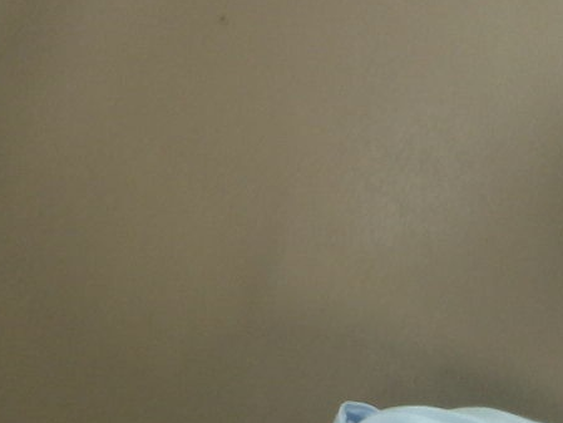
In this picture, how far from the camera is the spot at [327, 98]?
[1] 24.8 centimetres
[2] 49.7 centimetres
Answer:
[1] 24.8 centimetres
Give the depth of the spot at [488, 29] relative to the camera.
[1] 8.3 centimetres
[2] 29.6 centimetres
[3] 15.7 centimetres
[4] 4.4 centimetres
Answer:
[2] 29.6 centimetres
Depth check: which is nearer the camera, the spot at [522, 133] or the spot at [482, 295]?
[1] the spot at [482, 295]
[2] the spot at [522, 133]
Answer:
[1] the spot at [482, 295]
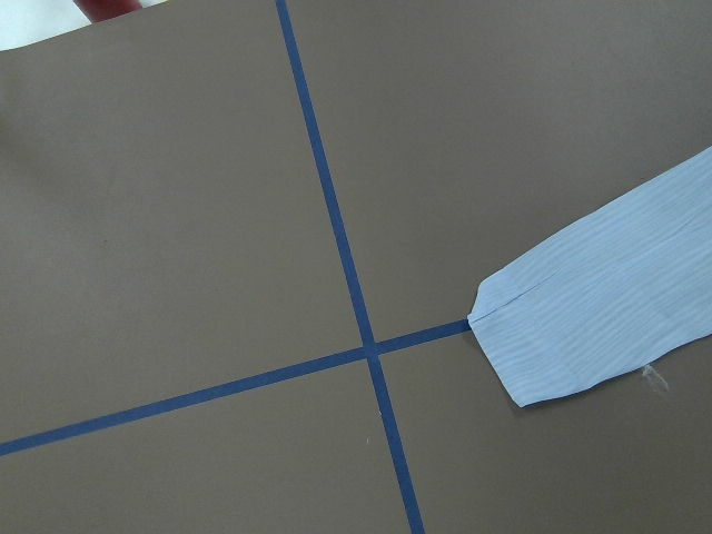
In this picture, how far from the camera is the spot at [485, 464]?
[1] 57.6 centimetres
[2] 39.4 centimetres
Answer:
[2] 39.4 centimetres
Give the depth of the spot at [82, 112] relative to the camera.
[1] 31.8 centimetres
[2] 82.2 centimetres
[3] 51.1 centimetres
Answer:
[3] 51.1 centimetres
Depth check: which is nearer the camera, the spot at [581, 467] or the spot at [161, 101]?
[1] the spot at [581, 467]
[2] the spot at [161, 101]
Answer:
[1] the spot at [581, 467]
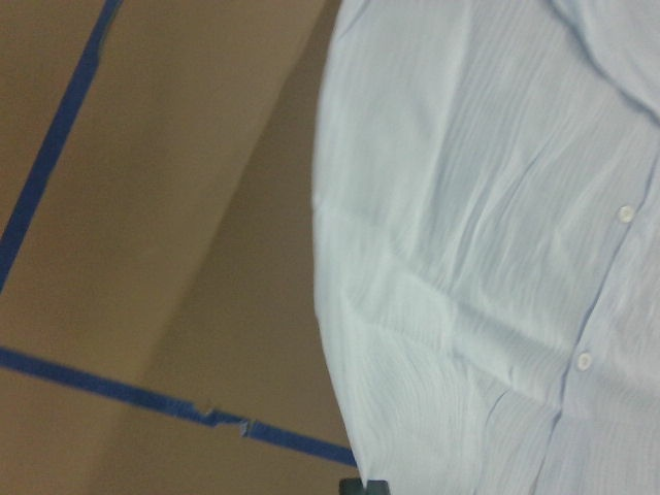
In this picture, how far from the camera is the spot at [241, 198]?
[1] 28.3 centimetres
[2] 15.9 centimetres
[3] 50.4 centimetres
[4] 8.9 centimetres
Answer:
[1] 28.3 centimetres
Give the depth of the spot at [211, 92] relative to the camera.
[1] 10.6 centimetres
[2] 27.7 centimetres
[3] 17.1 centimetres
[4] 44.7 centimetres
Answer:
[2] 27.7 centimetres
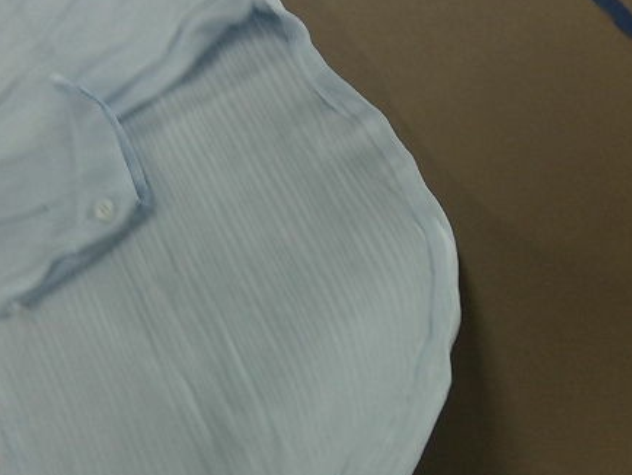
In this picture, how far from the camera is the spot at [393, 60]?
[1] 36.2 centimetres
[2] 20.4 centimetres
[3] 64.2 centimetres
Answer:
[1] 36.2 centimetres
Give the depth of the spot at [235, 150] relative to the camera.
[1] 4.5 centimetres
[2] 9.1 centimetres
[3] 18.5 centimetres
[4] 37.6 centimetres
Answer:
[4] 37.6 centimetres
